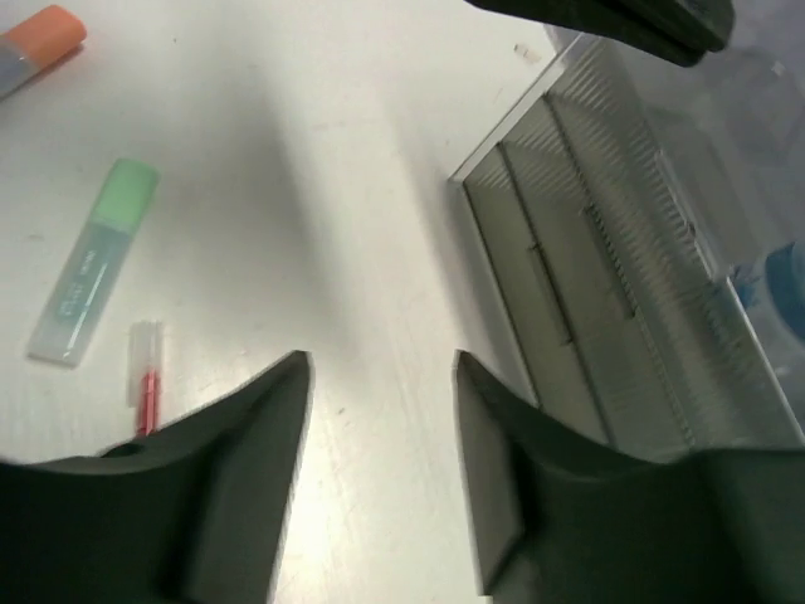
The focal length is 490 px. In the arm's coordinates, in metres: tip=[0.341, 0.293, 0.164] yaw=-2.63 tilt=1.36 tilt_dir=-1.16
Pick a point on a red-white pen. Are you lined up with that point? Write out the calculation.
Red-white pen: pixel (146, 334)
Going straight down, the gripper lands at: (277, 443)
Gap right in the image ≈ -0.076 m
Gap up in the image ≈ 0.051 m
Image right, in the arm's axes = (cos(yaw), sin(yaw)) = (cos(-2.63), sin(-2.63)) = (-0.872, -0.490)
Image up, in the arm's axes = (-sin(yaw), cos(yaw)) = (0.490, -0.872)
Move = gap right × image right + gap up × image up = -0.076 × (-0.872, -0.490) + 0.051 × (0.490, -0.872) = (0.091, -0.007) m
Target = tip + move = (0.341, 0.293) + (0.091, -0.007) = (0.432, 0.286) m
Length of the move = √(0.091² + (-0.007)²) = 0.091 m
Lined up (within 0.02 m)? 0.091 ≥ 0.02, so no
